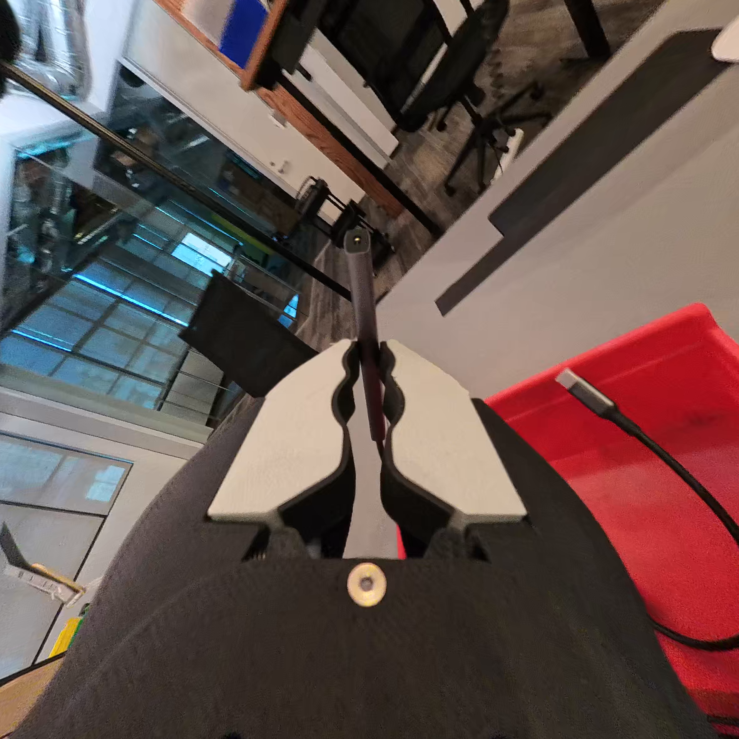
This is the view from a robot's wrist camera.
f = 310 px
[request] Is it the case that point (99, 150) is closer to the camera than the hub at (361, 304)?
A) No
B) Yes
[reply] A)
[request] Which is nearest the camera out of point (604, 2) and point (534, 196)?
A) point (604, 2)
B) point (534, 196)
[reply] B)
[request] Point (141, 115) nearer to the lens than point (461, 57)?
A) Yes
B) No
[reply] B)
